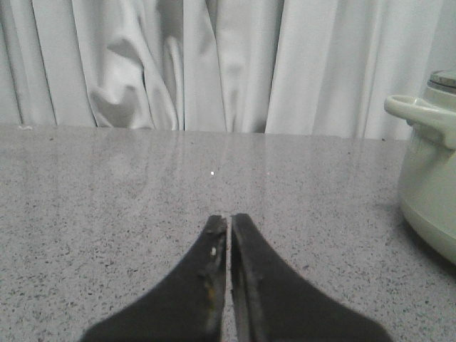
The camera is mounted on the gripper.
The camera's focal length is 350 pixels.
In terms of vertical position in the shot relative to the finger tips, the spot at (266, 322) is further down.
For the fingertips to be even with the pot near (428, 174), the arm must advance 14.8 cm.
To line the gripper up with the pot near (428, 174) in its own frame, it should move 15.4 cm to the right and 3.5 cm down.
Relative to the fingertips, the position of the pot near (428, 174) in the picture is higher.
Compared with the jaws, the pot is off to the right.
